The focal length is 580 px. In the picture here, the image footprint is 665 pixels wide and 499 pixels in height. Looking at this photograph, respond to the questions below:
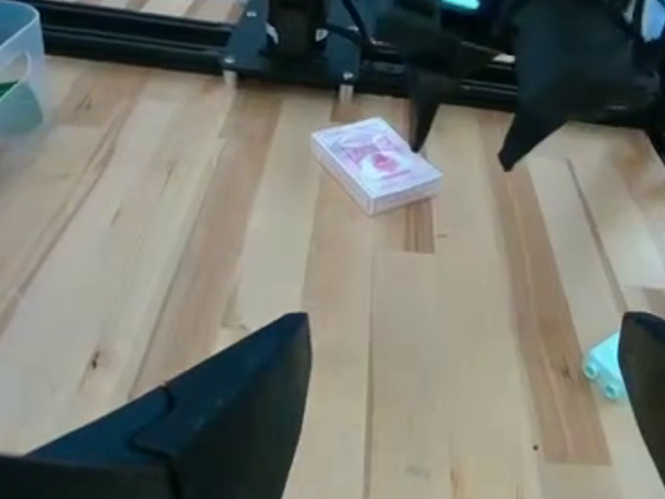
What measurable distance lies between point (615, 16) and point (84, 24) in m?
0.508

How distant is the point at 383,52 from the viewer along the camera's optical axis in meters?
0.565

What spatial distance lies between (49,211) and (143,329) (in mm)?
126

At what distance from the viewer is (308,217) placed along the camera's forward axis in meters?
0.423

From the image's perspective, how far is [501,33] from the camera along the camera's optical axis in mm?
290

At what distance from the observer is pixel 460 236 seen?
41.7 cm

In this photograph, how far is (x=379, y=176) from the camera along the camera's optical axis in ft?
1.424

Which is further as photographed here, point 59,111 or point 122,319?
point 59,111

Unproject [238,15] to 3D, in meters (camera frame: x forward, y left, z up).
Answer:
(0.652, 0.100, 0.257)

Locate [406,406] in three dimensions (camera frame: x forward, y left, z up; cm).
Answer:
(31.4, -4.1, -8.6)

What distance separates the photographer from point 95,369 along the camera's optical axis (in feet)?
1.074

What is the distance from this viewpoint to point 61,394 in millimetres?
316

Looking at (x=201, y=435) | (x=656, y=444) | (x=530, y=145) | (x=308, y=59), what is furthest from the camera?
(x=308, y=59)

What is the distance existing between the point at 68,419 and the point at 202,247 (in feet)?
0.432

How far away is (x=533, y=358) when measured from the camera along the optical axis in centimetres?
33.9

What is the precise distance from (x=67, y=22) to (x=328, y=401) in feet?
1.563

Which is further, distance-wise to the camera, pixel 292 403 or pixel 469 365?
pixel 469 365

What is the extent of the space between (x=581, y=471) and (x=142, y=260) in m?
0.288

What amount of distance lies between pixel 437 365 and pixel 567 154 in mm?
277

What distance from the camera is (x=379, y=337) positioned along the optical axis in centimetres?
34.8

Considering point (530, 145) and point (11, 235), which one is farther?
point (11, 235)

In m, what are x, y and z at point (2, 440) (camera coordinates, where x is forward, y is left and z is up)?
(0.298, 0.152, -0.090)

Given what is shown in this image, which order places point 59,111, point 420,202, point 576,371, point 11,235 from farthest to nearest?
point 59,111, point 420,202, point 11,235, point 576,371
